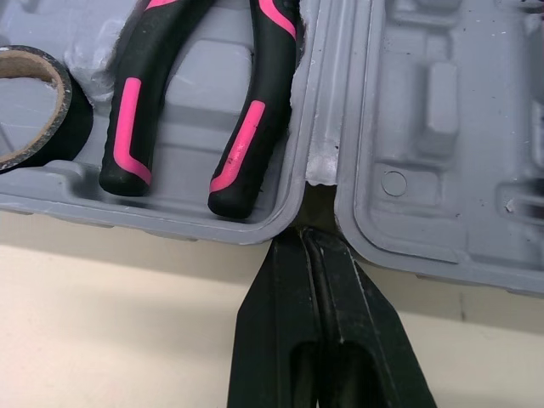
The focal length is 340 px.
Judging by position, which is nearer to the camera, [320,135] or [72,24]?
[320,135]

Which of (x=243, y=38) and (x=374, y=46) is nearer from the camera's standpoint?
(x=374, y=46)

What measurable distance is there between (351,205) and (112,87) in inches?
3.19

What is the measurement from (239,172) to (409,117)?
56 mm

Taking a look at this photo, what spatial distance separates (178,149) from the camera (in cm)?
10.5

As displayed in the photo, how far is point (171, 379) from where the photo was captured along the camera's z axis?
3.65 inches

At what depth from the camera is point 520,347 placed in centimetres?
9.5

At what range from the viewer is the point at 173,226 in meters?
0.080

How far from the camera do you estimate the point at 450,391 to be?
9.2cm

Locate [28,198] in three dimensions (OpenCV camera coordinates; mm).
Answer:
(-61, -2, 82)

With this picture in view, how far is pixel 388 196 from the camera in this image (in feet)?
0.329

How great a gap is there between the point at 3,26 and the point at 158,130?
66 mm

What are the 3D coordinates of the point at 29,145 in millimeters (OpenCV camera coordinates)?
(-68, -17, 92)

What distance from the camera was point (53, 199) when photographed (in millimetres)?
85

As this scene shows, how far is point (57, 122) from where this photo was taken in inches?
3.71

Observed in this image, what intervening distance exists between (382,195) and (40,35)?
0.410ft

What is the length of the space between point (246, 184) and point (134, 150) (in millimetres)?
32

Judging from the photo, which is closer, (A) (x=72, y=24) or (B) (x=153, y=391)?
(B) (x=153, y=391)

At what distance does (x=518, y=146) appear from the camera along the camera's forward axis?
0.334 ft

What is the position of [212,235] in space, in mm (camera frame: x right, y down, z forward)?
(-15, 7, 79)

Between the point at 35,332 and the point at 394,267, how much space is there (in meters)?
0.102
